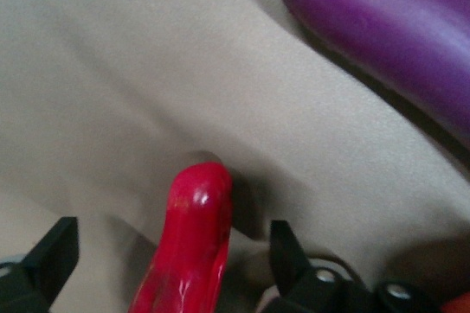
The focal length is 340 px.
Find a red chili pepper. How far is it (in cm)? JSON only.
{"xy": [180, 286], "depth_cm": 12.9}
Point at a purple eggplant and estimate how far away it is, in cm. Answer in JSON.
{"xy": [384, 1], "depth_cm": 9.6}
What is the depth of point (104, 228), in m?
0.17
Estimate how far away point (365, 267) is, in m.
0.15
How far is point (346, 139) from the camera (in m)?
0.14
